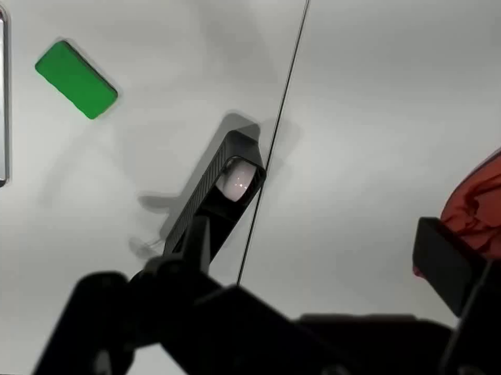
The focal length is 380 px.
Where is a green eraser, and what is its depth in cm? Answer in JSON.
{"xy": [62, 66], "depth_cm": 52.8}
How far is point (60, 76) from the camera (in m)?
0.534
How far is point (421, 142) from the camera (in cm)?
65.2
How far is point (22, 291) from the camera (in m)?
0.743
